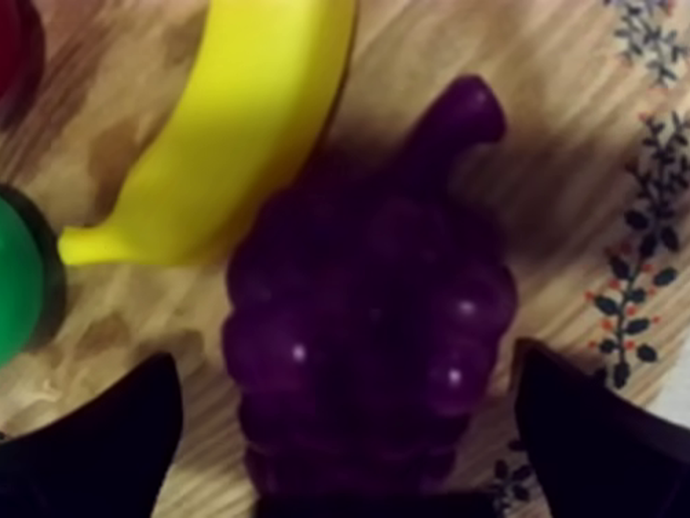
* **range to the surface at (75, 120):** 151 mm
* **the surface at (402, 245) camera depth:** 97 mm
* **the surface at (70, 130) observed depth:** 153 mm
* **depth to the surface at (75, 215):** 161 mm
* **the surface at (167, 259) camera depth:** 136 mm
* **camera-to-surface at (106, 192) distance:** 157 mm
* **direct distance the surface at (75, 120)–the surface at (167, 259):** 62 mm
